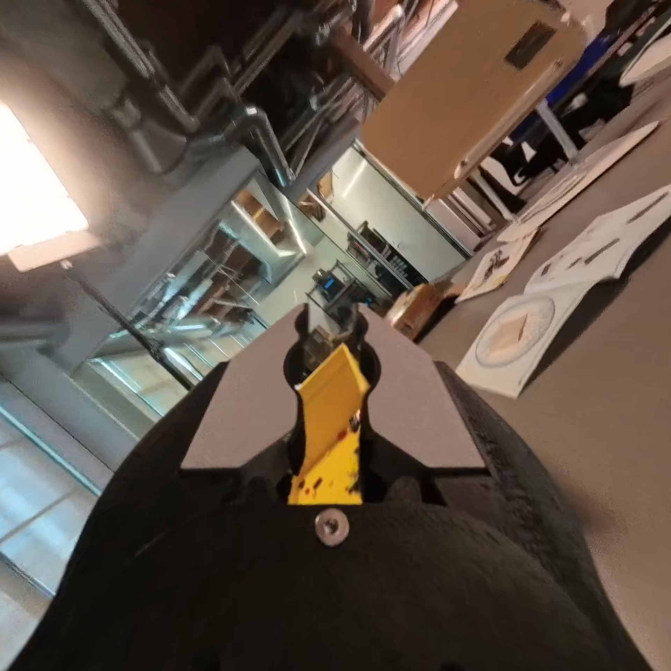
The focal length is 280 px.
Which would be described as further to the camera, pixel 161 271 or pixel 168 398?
pixel 168 398

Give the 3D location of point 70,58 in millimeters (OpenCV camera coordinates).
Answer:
(-1425, -1487, 1511)

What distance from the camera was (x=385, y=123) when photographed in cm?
55.6

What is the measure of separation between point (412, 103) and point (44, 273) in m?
3.547

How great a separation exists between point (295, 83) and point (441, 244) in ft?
8.910

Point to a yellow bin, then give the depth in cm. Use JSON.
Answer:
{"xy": [326, 399], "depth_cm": 44.3}

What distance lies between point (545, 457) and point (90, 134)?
3199 mm

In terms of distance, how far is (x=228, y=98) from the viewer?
243.4 centimetres

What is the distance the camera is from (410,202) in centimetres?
408.1

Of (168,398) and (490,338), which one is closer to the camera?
(490,338)

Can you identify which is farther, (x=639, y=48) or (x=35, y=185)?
(x=35, y=185)

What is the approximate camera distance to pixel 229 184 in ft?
9.038

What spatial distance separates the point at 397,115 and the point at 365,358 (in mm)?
632

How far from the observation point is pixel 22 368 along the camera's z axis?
270.7 centimetres

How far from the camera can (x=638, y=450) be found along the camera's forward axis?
0.133 meters

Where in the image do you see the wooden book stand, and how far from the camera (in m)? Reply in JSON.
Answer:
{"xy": [454, 109], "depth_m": 0.515}

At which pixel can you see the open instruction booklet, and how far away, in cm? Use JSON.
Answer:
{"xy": [581, 261], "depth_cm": 27.3}

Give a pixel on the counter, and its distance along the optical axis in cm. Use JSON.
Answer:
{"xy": [581, 454], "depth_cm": 15.1}

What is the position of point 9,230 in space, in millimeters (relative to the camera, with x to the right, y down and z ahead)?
(-750, -241, 647)

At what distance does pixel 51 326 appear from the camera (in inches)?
104.50

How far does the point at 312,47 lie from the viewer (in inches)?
111.42
